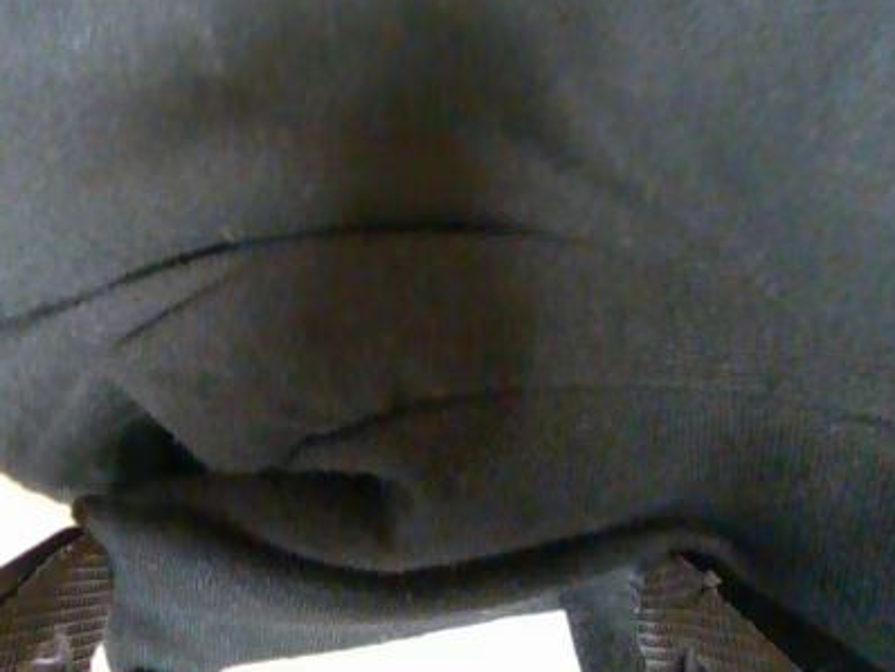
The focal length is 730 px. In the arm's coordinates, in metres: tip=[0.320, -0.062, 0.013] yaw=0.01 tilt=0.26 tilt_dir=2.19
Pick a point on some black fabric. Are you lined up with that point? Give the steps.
Black fabric: at (484, 250)
Spot straight below the gripper: (375, 571)
Offset right in the image ≈ 0.011 m
Offset up in the image ≈ 0.042 m
Image right, in the arm's axes = (cos(yaw), sin(yaw)) = (cos(0.01), sin(0.01)) = (1.000, 0.010)
Image up, in the arm's axes = (-sin(yaw), cos(yaw)) = (-0.010, 1.000)
Move = offset right × image right + offset up × image up = 0.011 × (1.000, 0.010) + 0.042 × (-0.010, 1.000) = (0.011, 0.042) m
New position = tip + move = (0.320, -0.062) + (0.011, 0.042) = (0.331, -0.020) m
Distance to move = √(0.011² + 0.042²) = 0.043 m
Lined up (within 0.02 m)? 0.043 ≥ 0.02, so no
